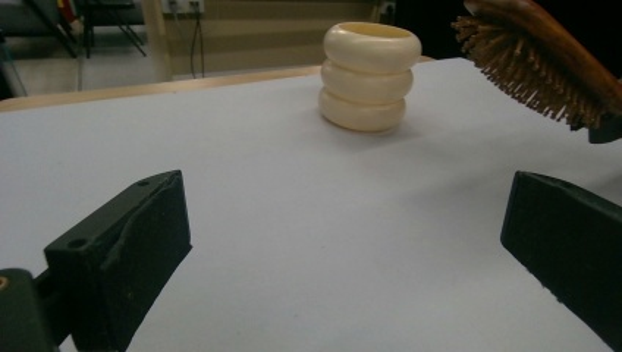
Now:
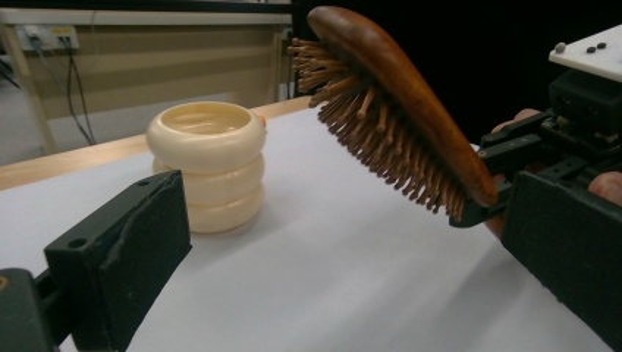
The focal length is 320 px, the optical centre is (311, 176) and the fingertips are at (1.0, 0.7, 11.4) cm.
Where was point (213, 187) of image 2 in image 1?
[373, 86]
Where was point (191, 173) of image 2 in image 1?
[355, 71]
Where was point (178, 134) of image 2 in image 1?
[353, 35]
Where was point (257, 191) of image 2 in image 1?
[402, 104]
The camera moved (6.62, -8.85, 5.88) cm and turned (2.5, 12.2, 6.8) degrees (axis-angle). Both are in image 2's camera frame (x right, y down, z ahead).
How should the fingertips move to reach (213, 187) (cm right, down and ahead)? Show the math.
Match in image 1: (373, 86)
Lens distortion: small
With the camera's turn undone = (373, 86) rotated by (-2.5, -12.2, -6.8) degrees = (294, 100)
Shift in y = 100 - 187 = -87 px
Pixels from centre = 100 - 176 = -76 px
Depth = (focal length * move down - pixels from centre * move ahead) / shift = (320 * (-8.85) - (-76) * 5.88) / (-87) = (-2832 - (-446.88)) / (-87) = -2385.12 / (-87) = 27.4 cm
Right of the camera = (x - centre x) * depth / focal length = (213 - 311) * 27.4 / 320 = -8.4 cm
Down from the camera = (y - centre y) * depth / focal length = (187 - 176) * 27.4 / 320 = 0.9 cm
From the fingertips = (right, down, depth) - fingertips = (-8.4, 0.9, 27.4) - (1.0, 0.7, 11.4) = (-9.4, 0.2, 16.0) cm
Between the fingers? no
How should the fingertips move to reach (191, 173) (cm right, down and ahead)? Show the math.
Match in image 1: (355, 71)
Lens distortion: small
With the camera's turn undone = (355, 71) rotated by (-2.5, -12.2, -6.8) degrees = (275, 86)
Shift in y = 86 - 173 = -87 px
Pixels from centre = 86 - 176 = -90 px
Depth = (focal length * move down - pixels from centre * move ahead) / shift = (320 * (-8.85) - (-90) * 5.88) / (-87) = (-2832 - (-529.2)) / (-87) = -2302.8 / (-87) = 26.5 cm
Right of the camera = (x - centre x) * depth / focal length = (191 - 311) * 26.5 / 320 = -9.9 cm
Down from the camera = (y - centre y) * depth / focal length = (173 - 176) * 26.5 / 320 = -0.2 cm
From the fingertips = (right, down, depth) - fingertips = (-9.9, -0.2, 26.5) - (1.0, 0.7, 11.4) = (-10.9, -0.9, 15.1) cm
Between the fingers? no
